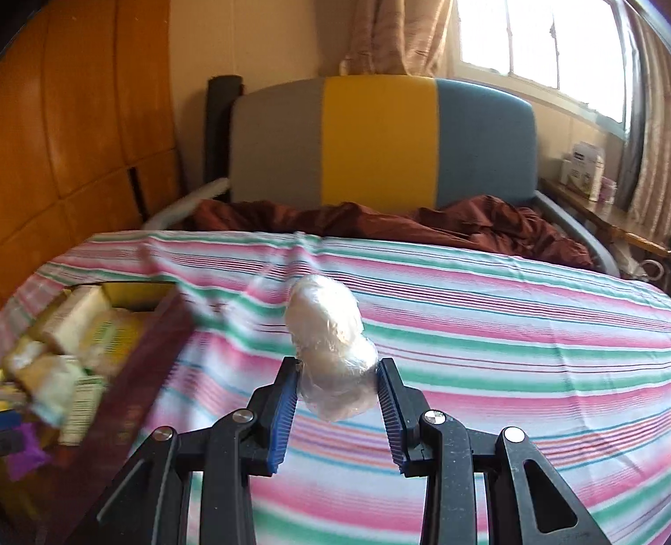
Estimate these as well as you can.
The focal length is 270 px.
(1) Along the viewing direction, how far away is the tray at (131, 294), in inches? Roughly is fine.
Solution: 10
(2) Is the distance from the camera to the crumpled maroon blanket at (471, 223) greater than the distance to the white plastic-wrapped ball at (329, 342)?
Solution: Yes.
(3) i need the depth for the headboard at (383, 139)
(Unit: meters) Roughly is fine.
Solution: 0.78
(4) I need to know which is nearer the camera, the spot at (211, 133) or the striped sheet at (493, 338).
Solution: striped sheet at (493, 338)
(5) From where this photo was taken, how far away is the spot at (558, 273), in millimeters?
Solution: 319
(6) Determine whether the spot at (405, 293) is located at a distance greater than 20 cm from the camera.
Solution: Yes.
